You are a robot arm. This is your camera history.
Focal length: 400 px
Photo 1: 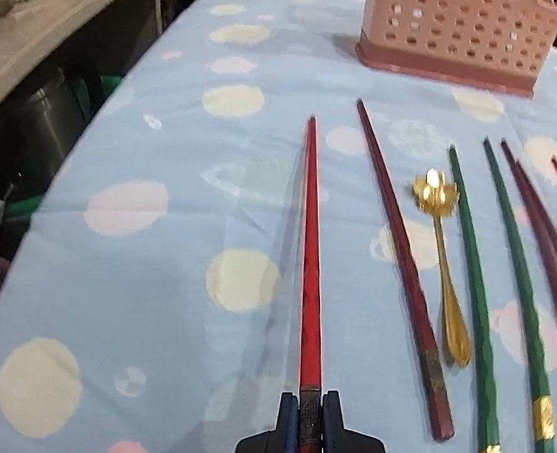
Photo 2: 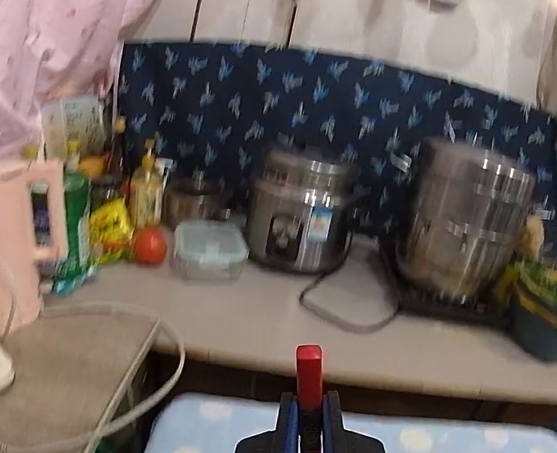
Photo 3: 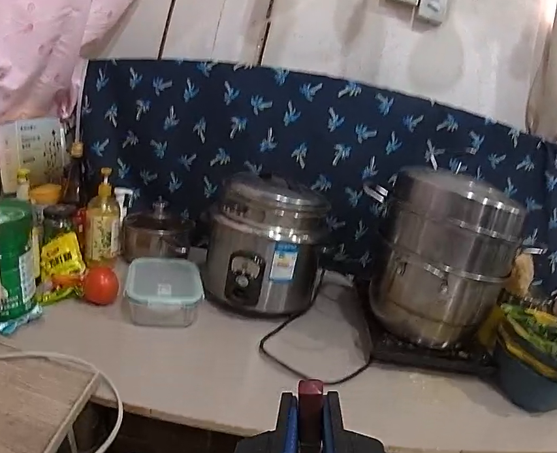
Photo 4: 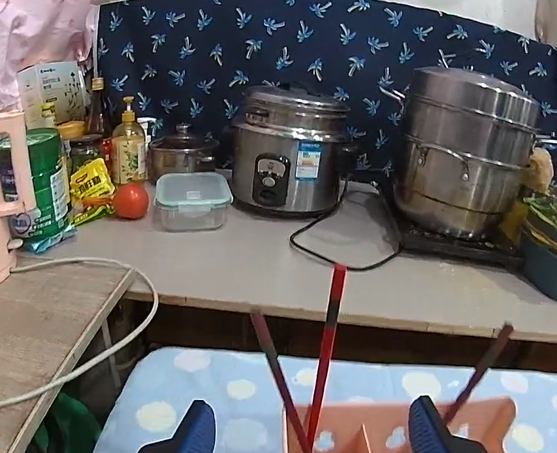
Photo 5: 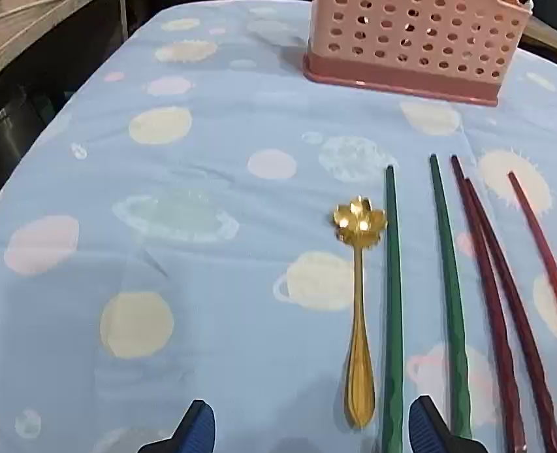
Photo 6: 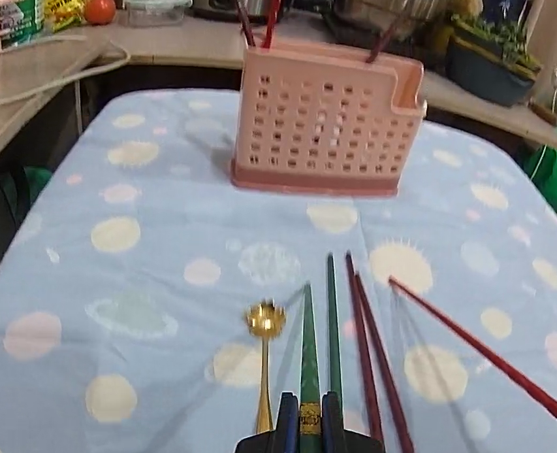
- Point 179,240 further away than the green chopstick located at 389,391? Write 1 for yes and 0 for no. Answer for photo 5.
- 1
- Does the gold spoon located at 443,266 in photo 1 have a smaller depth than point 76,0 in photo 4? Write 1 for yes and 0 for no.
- 1
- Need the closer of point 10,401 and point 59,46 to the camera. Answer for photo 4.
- Point 10,401
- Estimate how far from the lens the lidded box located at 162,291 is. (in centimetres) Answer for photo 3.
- About 70.8 cm
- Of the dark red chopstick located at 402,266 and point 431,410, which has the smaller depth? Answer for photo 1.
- Point 431,410
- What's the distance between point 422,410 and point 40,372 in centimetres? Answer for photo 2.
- About 65.5 cm
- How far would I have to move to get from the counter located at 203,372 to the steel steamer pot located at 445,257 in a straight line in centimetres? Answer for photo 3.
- About 45.7 cm
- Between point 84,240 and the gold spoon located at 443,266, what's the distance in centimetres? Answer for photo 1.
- About 18.9 cm
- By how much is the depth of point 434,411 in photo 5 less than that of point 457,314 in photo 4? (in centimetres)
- 48.3 cm
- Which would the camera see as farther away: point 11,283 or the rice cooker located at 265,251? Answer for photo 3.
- The rice cooker located at 265,251
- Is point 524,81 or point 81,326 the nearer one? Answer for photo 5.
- Point 81,326
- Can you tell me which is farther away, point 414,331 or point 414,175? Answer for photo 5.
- Point 414,175
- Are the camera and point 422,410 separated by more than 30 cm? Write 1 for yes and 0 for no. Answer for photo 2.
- 1
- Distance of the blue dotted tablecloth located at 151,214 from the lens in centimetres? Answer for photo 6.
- About 36.1 cm
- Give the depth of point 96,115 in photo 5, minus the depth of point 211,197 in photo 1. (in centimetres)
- 6.5 cm
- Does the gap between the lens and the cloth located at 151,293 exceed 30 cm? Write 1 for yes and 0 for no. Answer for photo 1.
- 0
